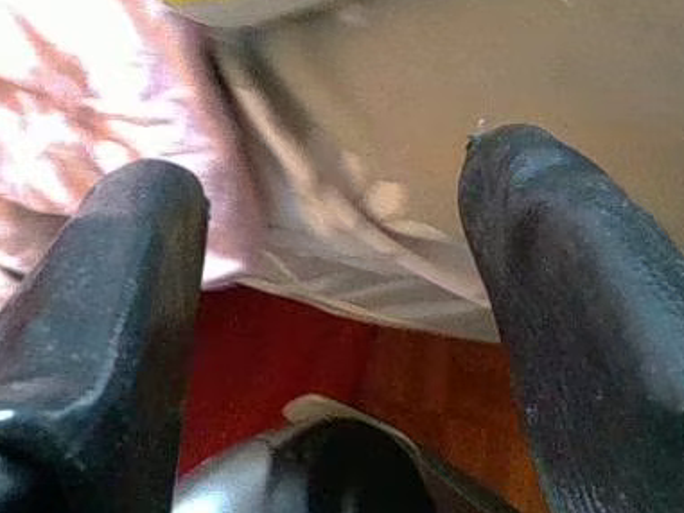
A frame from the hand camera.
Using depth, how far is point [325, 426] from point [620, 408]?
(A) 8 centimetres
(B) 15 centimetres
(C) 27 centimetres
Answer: (C)
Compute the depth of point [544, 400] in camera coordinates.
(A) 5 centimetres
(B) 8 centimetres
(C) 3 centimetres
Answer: (B)
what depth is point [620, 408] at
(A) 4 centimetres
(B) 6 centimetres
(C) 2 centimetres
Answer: (B)
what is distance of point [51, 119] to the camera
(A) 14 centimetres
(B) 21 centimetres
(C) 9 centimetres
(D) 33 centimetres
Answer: (B)
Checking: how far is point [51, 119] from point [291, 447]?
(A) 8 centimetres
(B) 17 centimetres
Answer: (B)
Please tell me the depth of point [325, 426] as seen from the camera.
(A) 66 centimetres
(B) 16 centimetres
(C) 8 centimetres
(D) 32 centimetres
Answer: (D)
